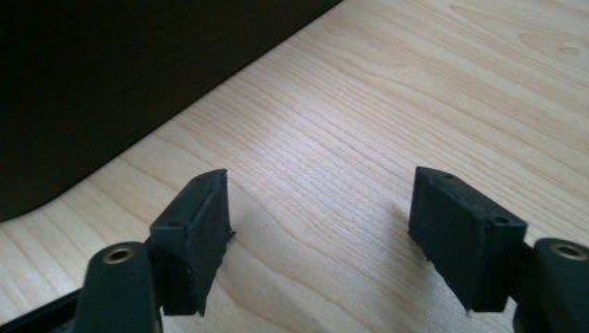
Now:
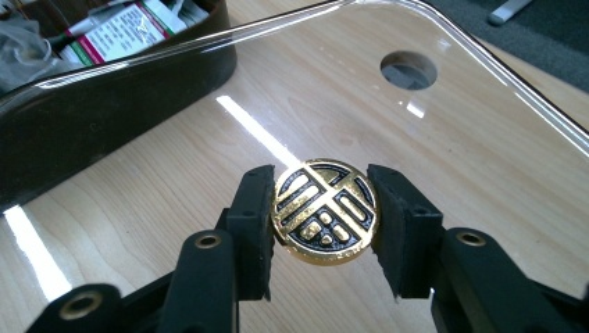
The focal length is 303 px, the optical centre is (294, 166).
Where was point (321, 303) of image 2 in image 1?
out of view
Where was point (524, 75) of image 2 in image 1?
out of view
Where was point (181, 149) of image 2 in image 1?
[322, 77]
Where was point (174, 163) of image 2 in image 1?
[319, 96]
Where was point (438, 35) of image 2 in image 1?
out of view
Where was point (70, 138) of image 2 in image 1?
[165, 45]
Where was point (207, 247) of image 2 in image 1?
on the gripper
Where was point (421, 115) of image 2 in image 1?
out of view
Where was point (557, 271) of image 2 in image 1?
out of view
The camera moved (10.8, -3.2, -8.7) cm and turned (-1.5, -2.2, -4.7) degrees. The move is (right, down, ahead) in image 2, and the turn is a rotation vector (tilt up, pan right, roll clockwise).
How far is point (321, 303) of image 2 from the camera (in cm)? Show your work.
Same point in image 1: out of view, so can't triangulate
Estimated depth ≈ 17.5 cm
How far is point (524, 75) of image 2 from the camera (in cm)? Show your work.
Same point in image 1: out of view, so can't triangulate
Estimated depth ≈ 26.8 cm
